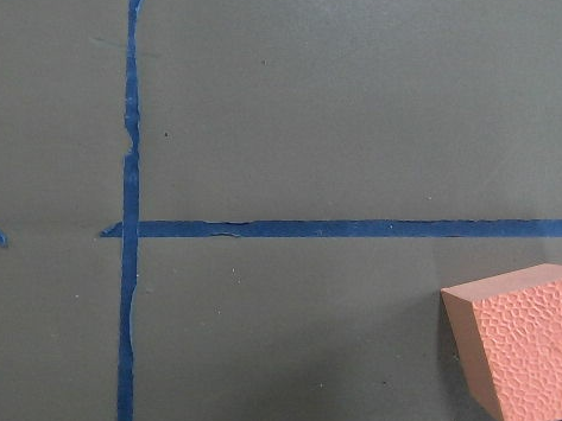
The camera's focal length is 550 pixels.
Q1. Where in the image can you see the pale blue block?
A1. I don't see any pale blue block in this image.

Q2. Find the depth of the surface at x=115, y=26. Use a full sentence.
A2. The distance from the camera to the surface at x=115, y=26 is 0.336 m.

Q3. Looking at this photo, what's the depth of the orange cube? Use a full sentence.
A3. Measured from the camera, the orange cube is 0.254 m away.

